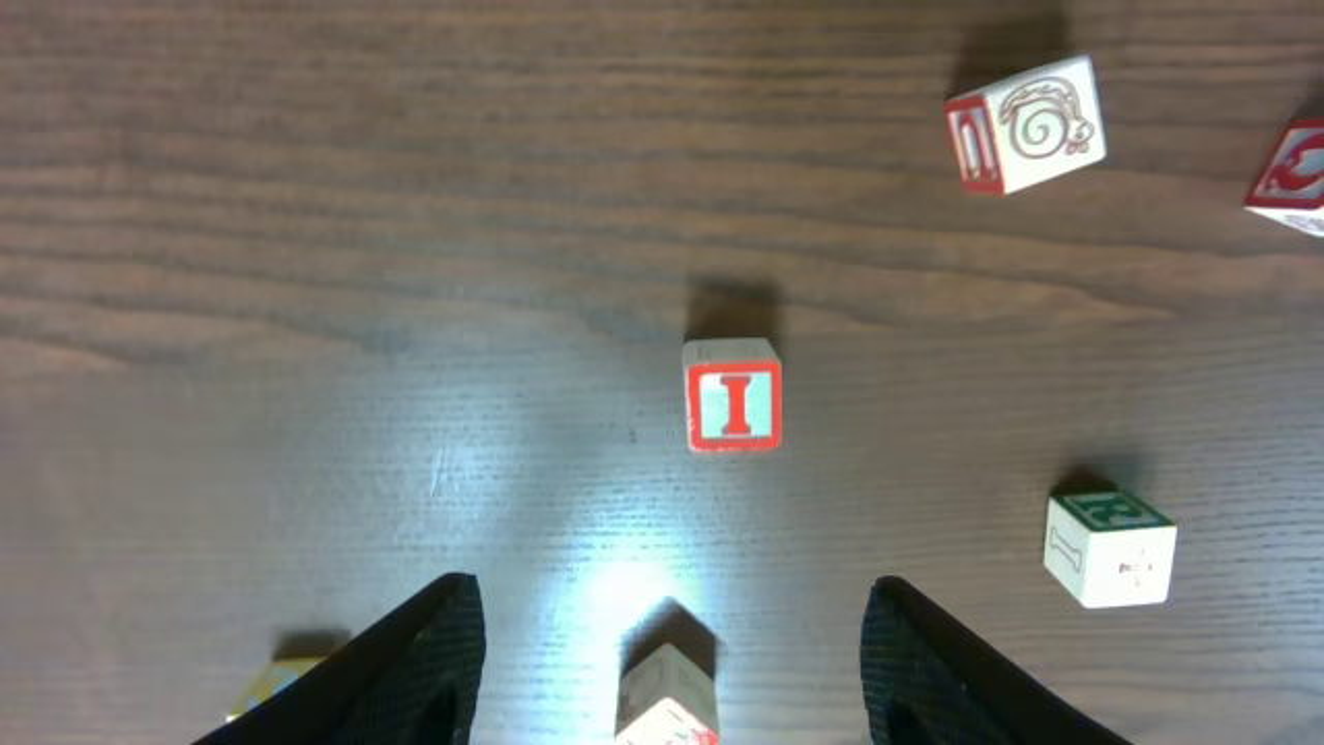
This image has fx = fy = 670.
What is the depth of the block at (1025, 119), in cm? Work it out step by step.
Actual size ~ 3.1 cm
Edges: (1011, 76), (1045, 178)
Apparent size = sqrt((1045 - 1011)**2 + (178 - 76)**2) = 108 px
Distance = focal length * actual size / apparent size = 670 * 3.1 / 108 = 19.2 cm
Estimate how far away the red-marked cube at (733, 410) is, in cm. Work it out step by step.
Actual size ~ 3.6 cm
Edges: (731, 341), (735, 450)
Apparent size = sqrt((735 - 731)**2 + (450 - 341)**2) = 109 px
Distance = focal length * actual size / apparent size = 670 * 3.6 / 109 = 22.1 cm
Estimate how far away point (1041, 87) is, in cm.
18.9
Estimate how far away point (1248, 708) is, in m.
0.287
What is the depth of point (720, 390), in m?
0.214
